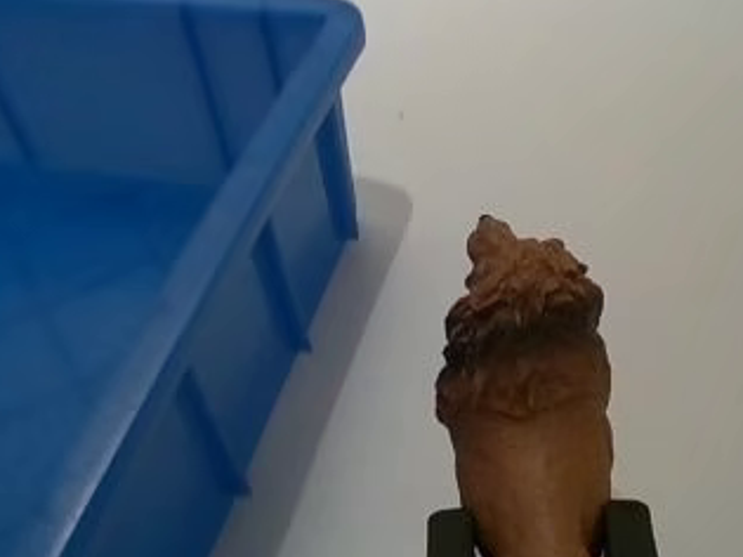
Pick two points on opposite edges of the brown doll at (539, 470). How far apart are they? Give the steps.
Real size ≈ 2.8 cm
Opposite edges: (456, 470), (612, 470)
Apparent size = 612 - 456 = 156 px
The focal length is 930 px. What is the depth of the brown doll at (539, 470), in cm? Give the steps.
Distance = focal length * real size / apparent size = 930 * 2.8 / 156 = 16.7 cm
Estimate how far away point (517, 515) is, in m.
0.158
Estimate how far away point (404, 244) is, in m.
0.296
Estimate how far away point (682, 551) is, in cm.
22.4
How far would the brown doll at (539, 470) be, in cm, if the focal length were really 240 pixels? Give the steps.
Distance = focal length * real size / apparent size = 240 * 2.8 / 156 = 4.3 cm
